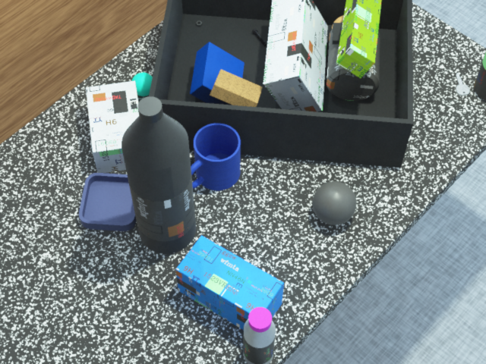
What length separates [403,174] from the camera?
4.562ft

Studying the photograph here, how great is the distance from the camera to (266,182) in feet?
4.532

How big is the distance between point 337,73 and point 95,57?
0.520 m

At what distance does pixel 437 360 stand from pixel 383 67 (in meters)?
0.742

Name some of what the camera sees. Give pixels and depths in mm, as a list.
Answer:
- ball [143, 83]: 1440 mm
- key [462, 87]: 1480 mm

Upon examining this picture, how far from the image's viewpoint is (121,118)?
4.494 ft

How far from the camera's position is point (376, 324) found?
195.5 centimetres

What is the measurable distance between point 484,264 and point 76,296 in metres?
1.113

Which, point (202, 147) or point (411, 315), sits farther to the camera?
point (411, 315)

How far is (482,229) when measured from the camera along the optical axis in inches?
82.17

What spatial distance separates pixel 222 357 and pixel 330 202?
0.911 ft

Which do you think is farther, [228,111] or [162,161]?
[228,111]

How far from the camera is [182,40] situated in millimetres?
1534

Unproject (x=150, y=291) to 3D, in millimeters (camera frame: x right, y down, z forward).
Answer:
(-136, 161, 1280)

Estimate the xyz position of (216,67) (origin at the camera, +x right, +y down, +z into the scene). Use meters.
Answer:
(-0.044, -0.187, 1.423)

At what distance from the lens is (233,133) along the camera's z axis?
1339 millimetres

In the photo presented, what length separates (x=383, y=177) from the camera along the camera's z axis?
1387mm

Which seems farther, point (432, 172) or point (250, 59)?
point (250, 59)
